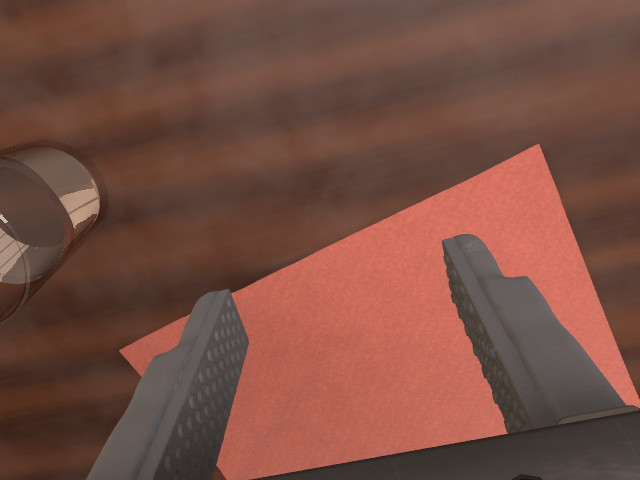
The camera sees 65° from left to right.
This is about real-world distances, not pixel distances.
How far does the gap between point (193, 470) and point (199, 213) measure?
219mm

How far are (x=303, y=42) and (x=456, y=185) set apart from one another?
0.385 ft

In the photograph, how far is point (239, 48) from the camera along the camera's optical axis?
0.270m

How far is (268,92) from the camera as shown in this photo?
27.8cm

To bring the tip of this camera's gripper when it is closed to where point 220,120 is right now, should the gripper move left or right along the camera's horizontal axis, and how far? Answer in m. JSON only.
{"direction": "left", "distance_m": 0.062}

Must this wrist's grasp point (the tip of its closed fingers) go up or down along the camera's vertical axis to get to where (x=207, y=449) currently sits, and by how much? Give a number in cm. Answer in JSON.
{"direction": "down", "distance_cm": 3.0}

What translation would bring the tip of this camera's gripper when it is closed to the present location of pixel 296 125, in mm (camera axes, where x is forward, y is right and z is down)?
(133, -19, -80)

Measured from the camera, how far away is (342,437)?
0.373 meters

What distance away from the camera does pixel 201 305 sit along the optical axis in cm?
14.4

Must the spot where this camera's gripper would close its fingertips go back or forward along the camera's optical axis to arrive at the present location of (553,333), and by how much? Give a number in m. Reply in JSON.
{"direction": "back", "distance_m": 0.058}

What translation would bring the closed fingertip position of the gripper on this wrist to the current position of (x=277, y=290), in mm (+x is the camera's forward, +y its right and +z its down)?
(174, -34, 17)

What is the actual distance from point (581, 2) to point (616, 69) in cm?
4.1

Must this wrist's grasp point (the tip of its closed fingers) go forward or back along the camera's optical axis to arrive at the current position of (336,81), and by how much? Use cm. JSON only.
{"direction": "forward", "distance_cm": 12.3}

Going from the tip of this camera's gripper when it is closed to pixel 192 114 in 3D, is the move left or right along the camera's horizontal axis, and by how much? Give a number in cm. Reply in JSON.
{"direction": "left", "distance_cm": 7.8}

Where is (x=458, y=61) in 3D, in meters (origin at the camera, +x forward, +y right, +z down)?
(0.269, 0.074, -0.095)

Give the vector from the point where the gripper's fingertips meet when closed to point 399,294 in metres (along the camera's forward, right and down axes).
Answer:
(0.173, 0.045, 0.019)

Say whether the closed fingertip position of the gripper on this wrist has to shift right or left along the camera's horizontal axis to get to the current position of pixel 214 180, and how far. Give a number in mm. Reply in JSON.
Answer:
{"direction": "left", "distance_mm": 69}

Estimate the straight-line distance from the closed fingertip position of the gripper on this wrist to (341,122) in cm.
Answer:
15.5

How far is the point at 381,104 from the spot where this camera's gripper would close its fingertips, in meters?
0.159

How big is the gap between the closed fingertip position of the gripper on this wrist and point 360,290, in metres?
0.175
